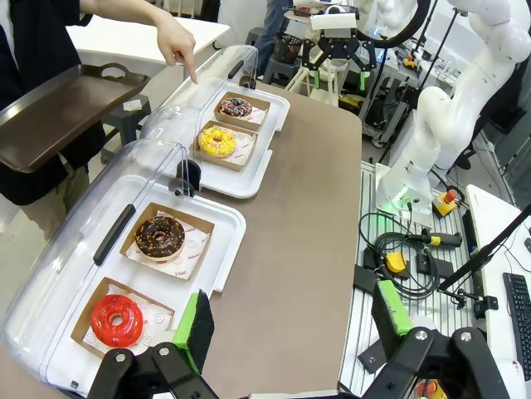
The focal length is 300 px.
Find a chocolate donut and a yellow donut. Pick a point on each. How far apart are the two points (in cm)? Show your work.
Chocolate donut: at (159, 237), depth: about 53.7 cm
Yellow donut: at (216, 140), depth: about 73.6 cm
Difference in the image plane: about 23.2 cm
Depth difference = 73.6 - 53.7 = 19.9 cm
Total distance = sqrt(difference in the image plane^2 + depth difference^2) = sqrt(23.2^2 + 19.9^2) = 30.6 cm
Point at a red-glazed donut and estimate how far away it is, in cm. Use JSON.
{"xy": [122, 336], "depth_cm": 40.5}
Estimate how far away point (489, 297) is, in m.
0.704
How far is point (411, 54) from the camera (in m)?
2.040
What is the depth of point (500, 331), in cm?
64.2
